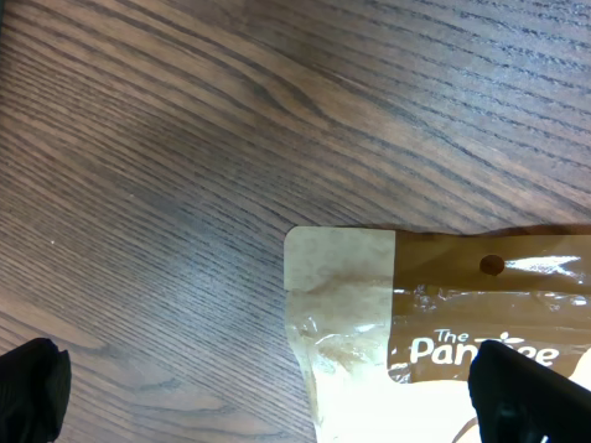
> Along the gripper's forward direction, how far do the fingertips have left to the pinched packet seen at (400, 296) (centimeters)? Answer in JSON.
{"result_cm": 5.3}
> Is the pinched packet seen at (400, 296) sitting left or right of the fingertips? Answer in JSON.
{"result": "right"}
